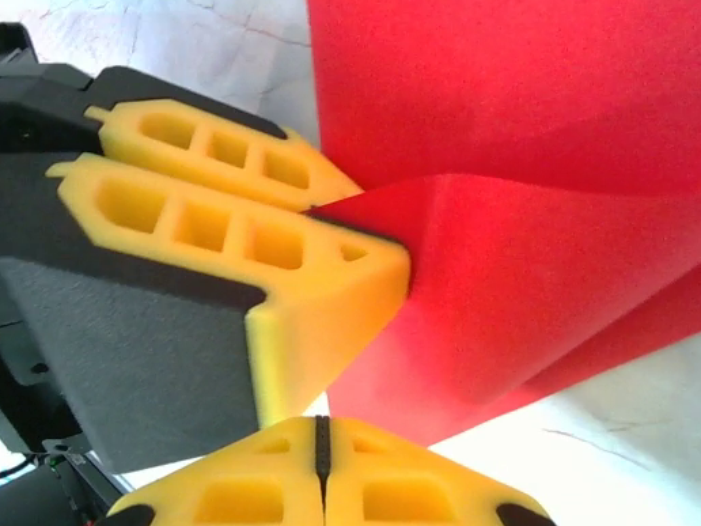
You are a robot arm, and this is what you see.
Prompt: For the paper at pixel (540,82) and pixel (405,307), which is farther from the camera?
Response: pixel (405,307)

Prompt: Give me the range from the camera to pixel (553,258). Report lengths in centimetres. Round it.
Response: 8

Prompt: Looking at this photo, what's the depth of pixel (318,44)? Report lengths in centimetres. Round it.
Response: 11

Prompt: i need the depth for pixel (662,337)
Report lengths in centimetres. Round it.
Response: 8

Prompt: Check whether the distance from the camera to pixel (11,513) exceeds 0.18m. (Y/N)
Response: Y

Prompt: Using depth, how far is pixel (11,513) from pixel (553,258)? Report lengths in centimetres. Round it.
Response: 39

